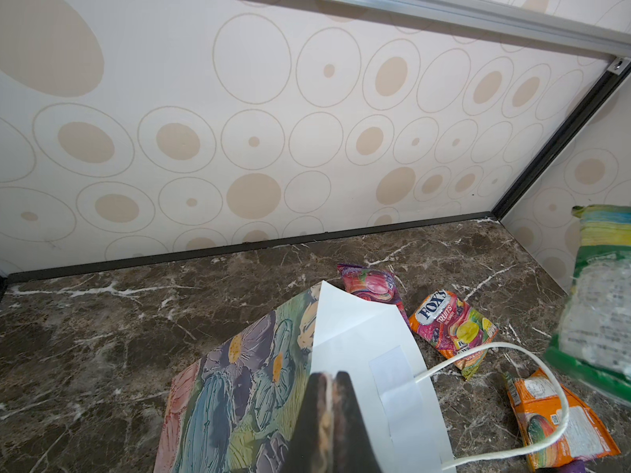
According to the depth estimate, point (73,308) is 43.9 centimeters from the camera.
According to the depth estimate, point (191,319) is 45.5 centimeters from the camera.
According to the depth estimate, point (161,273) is 49.9 centimeters from the camera.
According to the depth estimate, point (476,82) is 48.7 centimeters from the camera.
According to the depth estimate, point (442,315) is 49.4 centimeters from the camera.
